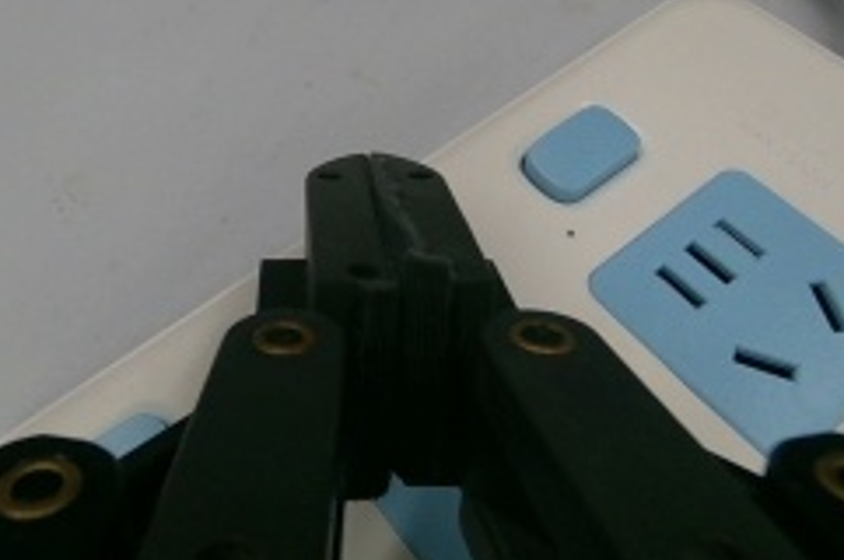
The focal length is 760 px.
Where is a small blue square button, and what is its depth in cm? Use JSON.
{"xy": [586, 148], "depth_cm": 11.6}
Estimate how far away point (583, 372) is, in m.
0.068
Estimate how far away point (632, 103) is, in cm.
12.2
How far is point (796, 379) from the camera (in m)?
0.097
